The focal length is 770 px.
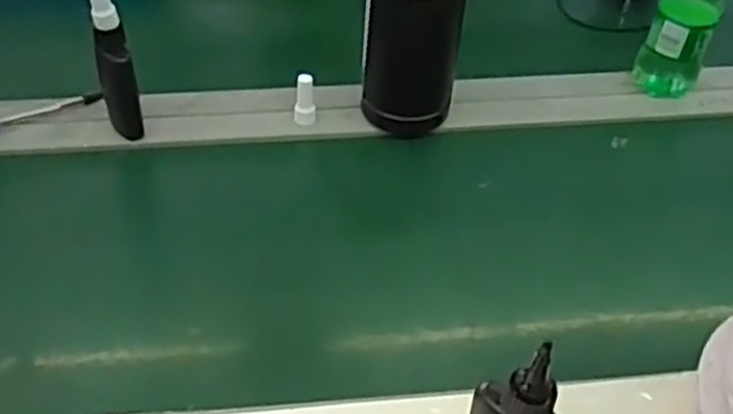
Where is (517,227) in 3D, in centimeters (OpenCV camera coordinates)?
(14.1, 1.9, 74.0)

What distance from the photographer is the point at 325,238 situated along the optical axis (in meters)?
0.732

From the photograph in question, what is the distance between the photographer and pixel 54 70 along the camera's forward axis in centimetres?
122.8

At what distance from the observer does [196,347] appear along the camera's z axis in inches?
27.24

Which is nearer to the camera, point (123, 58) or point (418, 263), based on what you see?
point (123, 58)

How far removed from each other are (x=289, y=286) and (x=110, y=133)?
0.754 feet

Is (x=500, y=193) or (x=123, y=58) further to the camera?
(x=500, y=193)

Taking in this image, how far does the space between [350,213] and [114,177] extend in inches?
8.86

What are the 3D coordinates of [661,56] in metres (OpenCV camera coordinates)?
(0.295, -0.151, 0.799)

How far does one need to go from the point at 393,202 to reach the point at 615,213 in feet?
0.670

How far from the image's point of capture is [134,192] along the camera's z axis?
70.8 cm

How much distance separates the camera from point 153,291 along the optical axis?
2.275ft

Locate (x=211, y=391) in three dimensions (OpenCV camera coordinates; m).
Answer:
(-0.141, 0.167, 0.696)

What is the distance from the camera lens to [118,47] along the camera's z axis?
670mm

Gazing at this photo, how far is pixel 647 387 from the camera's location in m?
0.538

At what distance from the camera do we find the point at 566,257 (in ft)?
2.416

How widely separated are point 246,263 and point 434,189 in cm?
19.0

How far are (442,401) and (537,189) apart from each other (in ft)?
0.921

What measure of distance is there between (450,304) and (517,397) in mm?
333

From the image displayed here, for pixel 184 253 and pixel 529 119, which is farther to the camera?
pixel 529 119

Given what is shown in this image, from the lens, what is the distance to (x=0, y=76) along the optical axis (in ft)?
3.978
